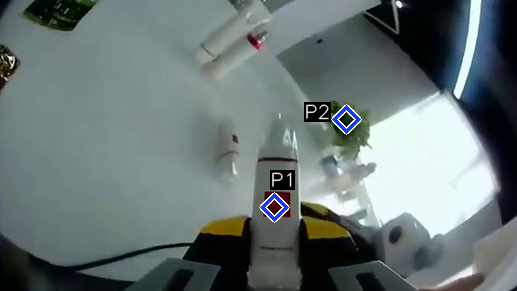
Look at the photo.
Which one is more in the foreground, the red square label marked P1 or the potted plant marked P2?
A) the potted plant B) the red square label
B)
